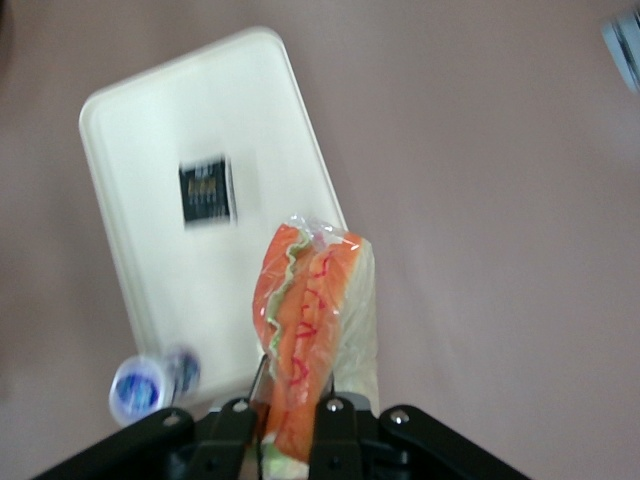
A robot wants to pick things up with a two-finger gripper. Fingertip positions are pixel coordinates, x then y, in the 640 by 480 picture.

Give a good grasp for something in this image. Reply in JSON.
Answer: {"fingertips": [[199, 235], [201, 161]]}

